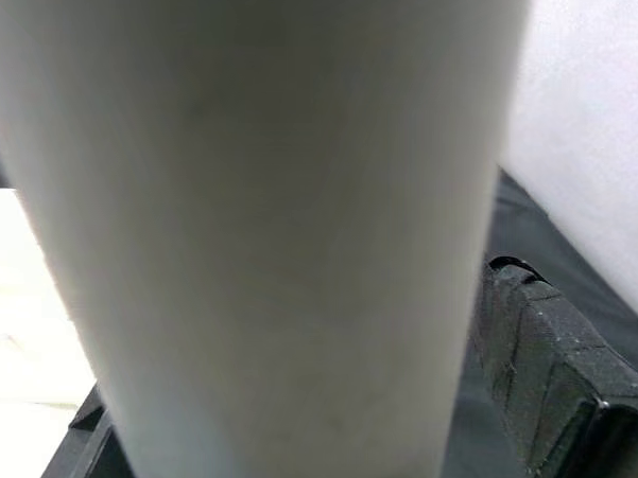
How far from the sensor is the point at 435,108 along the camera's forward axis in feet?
0.17

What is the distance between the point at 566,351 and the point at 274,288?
0.05 meters

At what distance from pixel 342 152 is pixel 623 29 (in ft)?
1.31

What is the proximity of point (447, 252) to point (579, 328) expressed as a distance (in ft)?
0.09

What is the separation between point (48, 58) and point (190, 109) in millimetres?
15

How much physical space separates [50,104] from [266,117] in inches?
0.85

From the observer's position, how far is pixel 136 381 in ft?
0.20

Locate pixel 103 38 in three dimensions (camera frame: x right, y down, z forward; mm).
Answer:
(-18, -17, 36)

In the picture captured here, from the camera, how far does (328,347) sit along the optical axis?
0.06 metres

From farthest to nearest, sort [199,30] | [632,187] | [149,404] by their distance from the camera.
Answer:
1. [632,187]
2. [149,404]
3. [199,30]

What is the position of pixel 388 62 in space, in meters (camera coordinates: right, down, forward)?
(0.007, -0.019, 0.045)

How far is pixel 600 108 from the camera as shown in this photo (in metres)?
0.36

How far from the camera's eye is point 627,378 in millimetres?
62

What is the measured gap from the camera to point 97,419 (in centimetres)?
6.9

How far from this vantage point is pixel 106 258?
5.0cm

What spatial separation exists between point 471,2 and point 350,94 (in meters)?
0.04

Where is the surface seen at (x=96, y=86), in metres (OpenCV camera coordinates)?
(-0.020, -0.014, 0.039)

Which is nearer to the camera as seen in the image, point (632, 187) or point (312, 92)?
point (312, 92)

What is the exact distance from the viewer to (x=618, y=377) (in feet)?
0.20

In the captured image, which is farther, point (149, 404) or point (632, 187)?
point (632, 187)

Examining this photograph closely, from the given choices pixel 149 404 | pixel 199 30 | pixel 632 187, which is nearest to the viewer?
pixel 199 30

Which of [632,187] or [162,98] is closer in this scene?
[162,98]

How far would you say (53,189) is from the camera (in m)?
0.05
